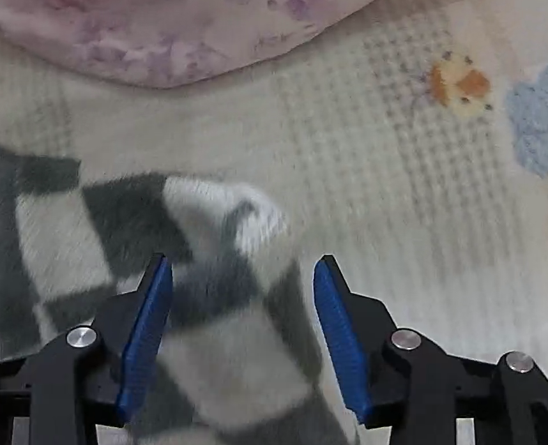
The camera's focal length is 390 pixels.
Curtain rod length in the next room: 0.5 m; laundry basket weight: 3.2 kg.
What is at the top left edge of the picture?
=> Pink floral fabric
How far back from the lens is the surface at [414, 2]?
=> 19.5 cm
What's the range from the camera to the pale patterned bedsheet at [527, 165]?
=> 19.3 cm
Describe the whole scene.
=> A gripper with two black fingers lined in blue is positioned over a soft, dark grey and white checked cloth. The cloth lies on a pale patterned sheet with small grid patches and an orange-and-yellow motif. A piece of pink floral fabric shows along the top edge.
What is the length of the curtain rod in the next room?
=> 0.5 m
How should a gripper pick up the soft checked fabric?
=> Pinch a raised fold gently between the fingers and lift slowly so the fabric doesn't slip.
